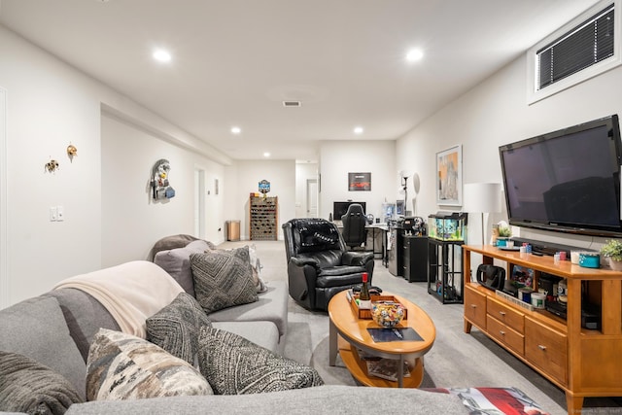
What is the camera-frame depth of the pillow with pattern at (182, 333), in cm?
120.3
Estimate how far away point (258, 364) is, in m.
0.79
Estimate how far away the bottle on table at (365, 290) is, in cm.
213.3
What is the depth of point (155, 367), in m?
0.77
